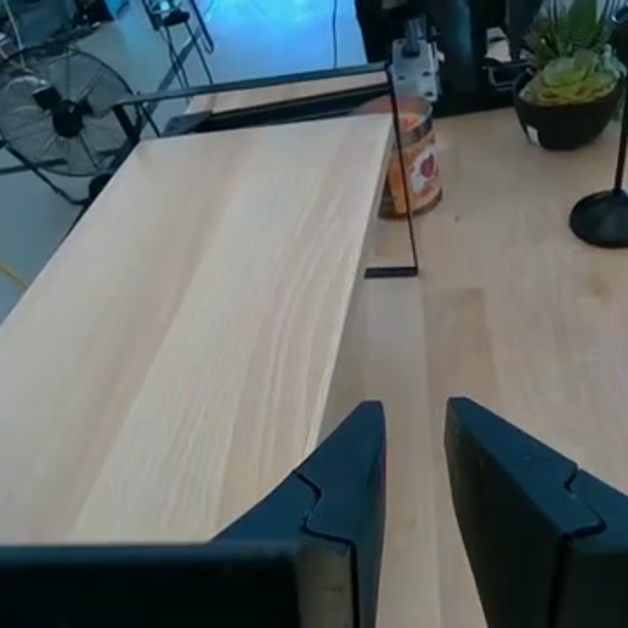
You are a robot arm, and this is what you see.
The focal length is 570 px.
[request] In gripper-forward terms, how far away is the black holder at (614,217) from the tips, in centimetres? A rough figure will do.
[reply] 37 centimetres.
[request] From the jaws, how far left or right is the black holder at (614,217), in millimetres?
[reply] Right: 201 millimetres.
